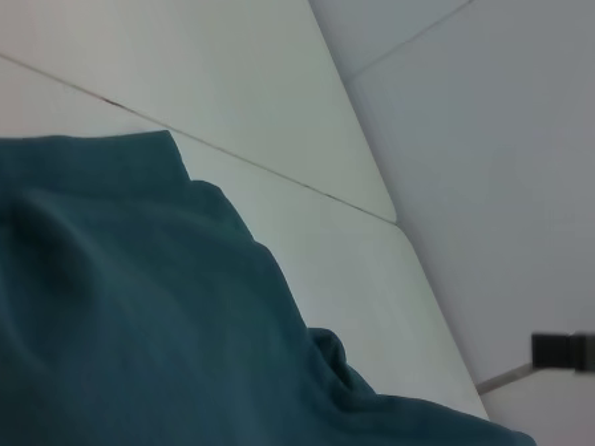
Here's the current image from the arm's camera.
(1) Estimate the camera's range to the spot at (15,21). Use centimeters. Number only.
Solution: 43.1
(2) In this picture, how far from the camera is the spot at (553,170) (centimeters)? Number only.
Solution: 80.8
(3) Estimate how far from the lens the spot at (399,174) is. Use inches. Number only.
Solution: 35.3
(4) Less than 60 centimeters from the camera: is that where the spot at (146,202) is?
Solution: yes
